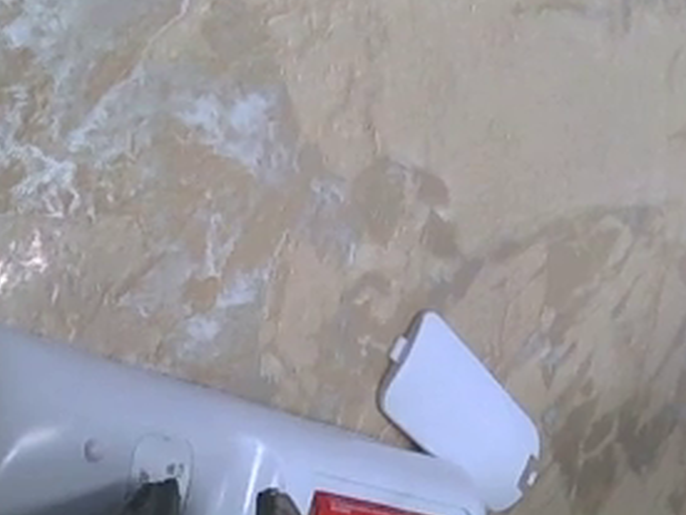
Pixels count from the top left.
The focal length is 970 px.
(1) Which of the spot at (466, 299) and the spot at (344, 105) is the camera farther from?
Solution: the spot at (466, 299)
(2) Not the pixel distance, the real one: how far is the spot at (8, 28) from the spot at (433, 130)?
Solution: 0.106 m
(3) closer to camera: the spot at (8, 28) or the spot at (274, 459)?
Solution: the spot at (8, 28)
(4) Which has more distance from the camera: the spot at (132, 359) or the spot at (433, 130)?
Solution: the spot at (433, 130)
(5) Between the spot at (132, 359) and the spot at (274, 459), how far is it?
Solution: 0.031 m
